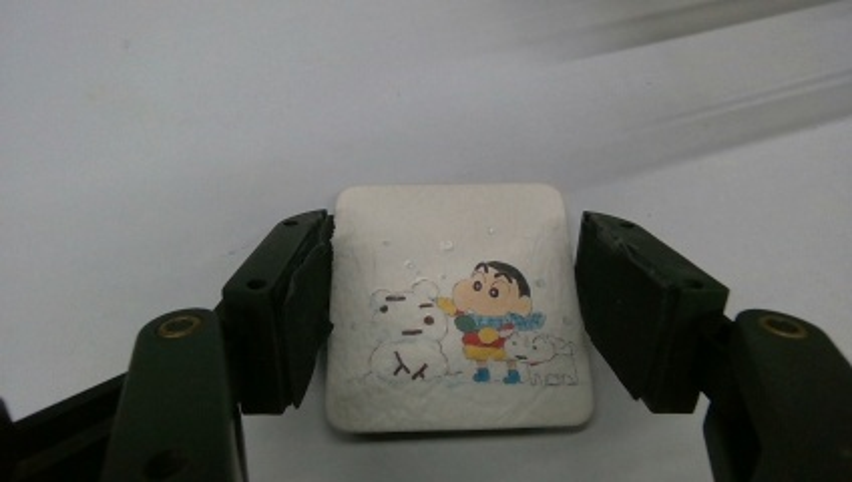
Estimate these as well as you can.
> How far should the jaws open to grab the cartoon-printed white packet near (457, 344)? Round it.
about 5 cm
